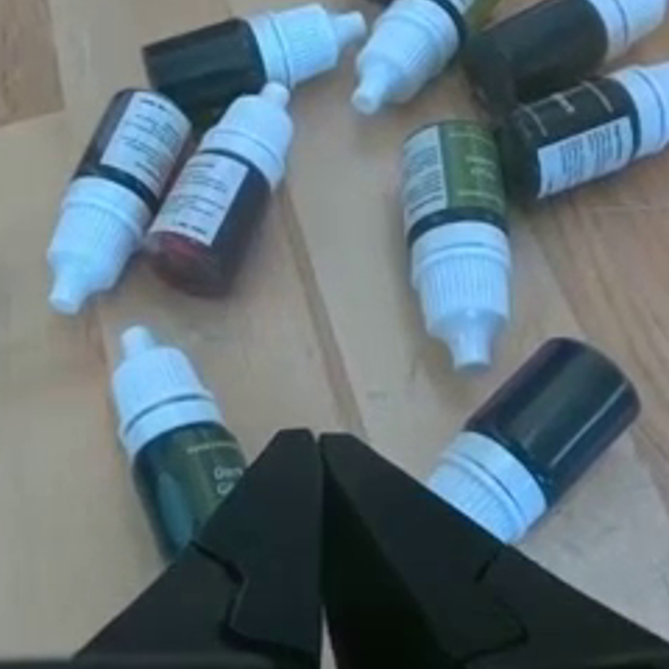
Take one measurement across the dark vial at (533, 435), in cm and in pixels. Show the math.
Physical span ≈ 1.8 cm
Endpoints: (493, 395), (576, 478)
Apparent span = √((576 - 493)² + (478 - 395)²) = 117 px
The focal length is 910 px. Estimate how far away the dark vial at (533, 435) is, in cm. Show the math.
Distance from the camera = focal length · physical span / apparent span = 910 · 1.8 / 117 = 14.0 cm
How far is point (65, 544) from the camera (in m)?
0.159
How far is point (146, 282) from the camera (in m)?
0.184
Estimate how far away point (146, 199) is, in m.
0.178
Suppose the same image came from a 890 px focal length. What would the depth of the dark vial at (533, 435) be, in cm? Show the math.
Distance from the camera = focal length · physical span / apparent span = 890 · 1.8 / 117 = 13.7 cm
